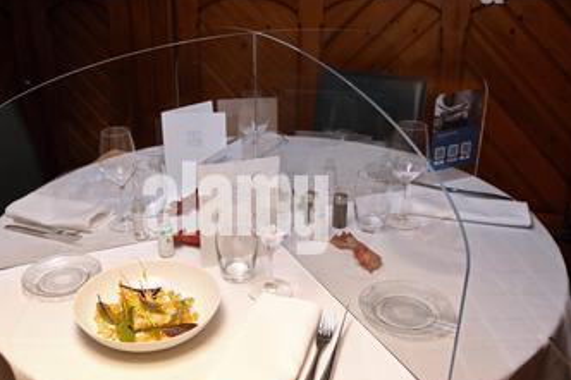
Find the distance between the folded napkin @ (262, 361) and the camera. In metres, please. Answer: 1.465
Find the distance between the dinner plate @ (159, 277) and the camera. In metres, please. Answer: 1.723
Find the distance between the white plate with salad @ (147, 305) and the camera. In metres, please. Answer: 1.593
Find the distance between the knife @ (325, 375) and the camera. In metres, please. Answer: 1.448
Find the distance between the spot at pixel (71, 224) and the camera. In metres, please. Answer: 1.933
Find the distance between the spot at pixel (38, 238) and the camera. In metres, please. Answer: 1.912
